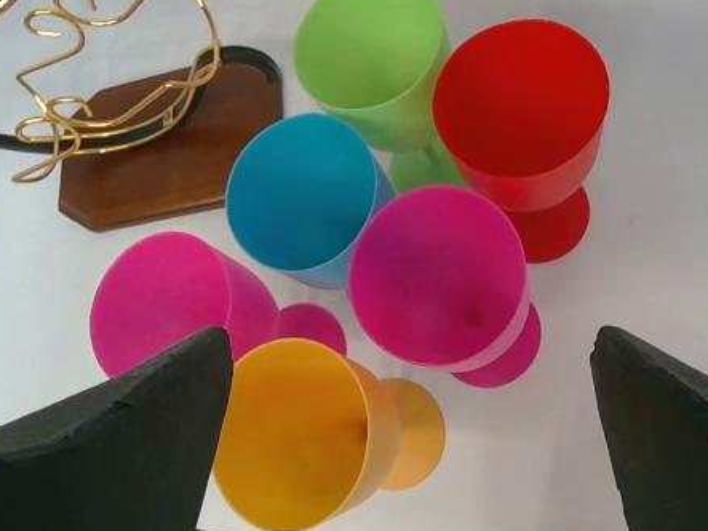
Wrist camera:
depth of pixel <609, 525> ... 37.2 centimetres
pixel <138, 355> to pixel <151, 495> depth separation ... 24.5 centimetres
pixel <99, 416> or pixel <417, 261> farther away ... pixel <417, 261>
